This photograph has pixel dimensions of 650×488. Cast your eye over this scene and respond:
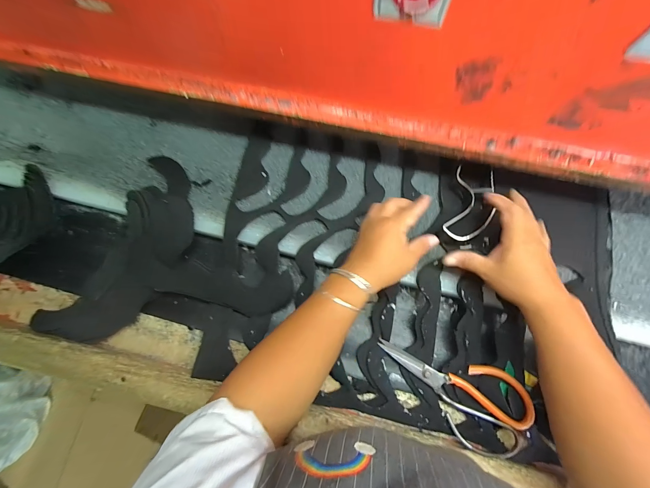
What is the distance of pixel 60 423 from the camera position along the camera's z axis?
1.14 meters

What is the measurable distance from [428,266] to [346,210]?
146 mm

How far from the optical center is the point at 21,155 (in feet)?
1.51

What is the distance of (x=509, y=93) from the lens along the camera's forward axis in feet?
0.97

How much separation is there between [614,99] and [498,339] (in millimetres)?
297

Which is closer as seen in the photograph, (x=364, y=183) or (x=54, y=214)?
(x=364, y=183)

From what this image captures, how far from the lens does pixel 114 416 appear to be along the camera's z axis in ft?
4.06

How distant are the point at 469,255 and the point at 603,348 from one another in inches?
5.97

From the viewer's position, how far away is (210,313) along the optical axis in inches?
16.57

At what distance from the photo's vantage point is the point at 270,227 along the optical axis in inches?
16.97

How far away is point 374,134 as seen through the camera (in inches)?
14.72

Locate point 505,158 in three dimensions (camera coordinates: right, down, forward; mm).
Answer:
(231, -110, 359)

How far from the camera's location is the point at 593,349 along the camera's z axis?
279 millimetres

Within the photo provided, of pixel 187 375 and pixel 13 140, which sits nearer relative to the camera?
pixel 187 375

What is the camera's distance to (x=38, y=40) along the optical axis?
0.38 metres

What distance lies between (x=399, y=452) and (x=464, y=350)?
0.21 meters

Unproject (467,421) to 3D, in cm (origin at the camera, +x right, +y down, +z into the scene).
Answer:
(19.1, 23.7, 37.9)

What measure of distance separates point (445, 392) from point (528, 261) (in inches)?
8.00

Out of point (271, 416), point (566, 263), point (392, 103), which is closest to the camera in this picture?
point (271, 416)

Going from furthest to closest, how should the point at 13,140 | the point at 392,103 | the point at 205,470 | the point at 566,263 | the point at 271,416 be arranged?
the point at 13,140
the point at 566,263
the point at 392,103
the point at 271,416
the point at 205,470

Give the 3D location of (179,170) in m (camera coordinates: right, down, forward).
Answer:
(-0.236, -0.119, 0.456)

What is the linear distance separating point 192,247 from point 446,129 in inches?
15.73
